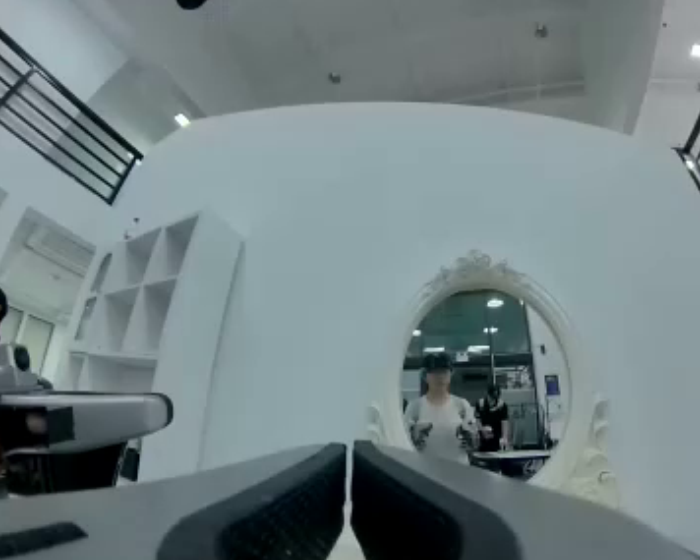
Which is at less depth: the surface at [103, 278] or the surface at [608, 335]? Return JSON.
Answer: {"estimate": "surface at [608, 335]"}
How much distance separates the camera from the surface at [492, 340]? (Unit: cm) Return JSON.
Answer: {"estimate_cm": 76.9}
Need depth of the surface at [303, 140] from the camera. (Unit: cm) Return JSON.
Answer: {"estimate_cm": 154.4}
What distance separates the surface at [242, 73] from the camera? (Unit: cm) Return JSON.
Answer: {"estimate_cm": 381.8}
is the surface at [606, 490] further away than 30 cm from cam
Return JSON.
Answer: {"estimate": true}
